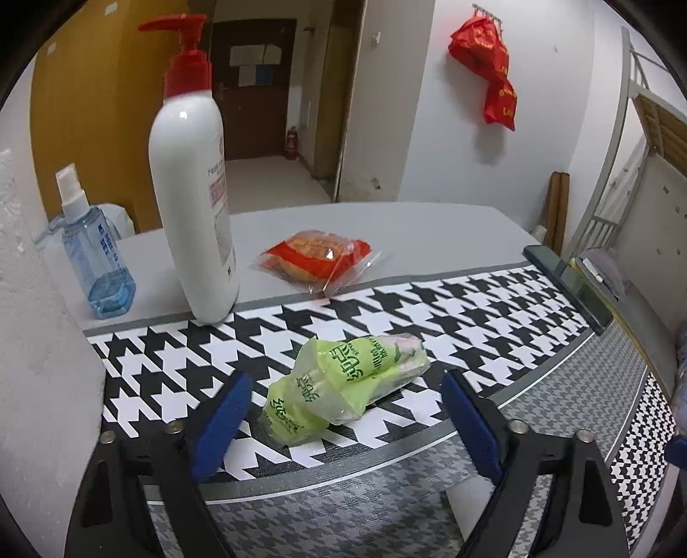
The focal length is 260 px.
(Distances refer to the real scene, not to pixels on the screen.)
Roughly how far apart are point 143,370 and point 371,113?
1.630 meters

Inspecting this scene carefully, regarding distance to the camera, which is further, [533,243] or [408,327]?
[533,243]

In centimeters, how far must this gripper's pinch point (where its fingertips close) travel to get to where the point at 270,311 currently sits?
8.3

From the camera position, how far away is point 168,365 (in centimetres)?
14.2

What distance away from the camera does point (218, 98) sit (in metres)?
2.308

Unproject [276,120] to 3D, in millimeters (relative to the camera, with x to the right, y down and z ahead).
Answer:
(-910, -2334, 2816)

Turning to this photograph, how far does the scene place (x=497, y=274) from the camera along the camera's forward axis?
0.854 feet

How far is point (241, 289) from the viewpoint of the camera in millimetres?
200

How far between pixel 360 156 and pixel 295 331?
163.5cm

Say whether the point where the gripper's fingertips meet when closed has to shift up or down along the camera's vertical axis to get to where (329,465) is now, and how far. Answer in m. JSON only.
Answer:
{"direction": "down", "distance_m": 0.051}

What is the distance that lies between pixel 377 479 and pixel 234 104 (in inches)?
147.29

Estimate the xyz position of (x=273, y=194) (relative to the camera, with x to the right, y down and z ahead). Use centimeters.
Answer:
(-64.1, -92.7, 217.3)

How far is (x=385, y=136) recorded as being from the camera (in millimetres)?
1195

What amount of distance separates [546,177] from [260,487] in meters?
2.248

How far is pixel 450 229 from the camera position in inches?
12.71

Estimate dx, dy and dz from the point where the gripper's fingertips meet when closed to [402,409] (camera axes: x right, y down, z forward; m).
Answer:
(0.034, 0.030, 0.013)

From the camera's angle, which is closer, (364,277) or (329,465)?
(329,465)

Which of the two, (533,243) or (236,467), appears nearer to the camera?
(236,467)

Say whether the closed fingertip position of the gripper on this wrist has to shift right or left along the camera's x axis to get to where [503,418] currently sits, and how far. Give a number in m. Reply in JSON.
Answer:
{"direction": "right", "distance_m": 0.054}

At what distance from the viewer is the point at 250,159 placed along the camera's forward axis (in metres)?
2.998

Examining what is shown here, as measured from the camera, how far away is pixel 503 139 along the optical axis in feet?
3.620

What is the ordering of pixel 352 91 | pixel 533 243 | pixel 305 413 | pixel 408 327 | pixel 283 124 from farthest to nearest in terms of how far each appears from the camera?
1. pixel 283 124
2. pixel 352 91
3. pixel 533 243
4. pixel 408 327
5. pixel 305 413

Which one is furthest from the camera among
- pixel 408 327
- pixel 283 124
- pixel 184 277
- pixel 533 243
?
pixel 283 124

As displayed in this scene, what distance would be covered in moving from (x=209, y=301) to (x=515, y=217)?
2046 millimetres

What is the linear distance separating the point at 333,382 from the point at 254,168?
3.239 m

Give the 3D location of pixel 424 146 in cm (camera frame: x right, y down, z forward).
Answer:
(37.0, -71.1, 104.7)

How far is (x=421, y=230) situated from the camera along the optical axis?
0.306 meters
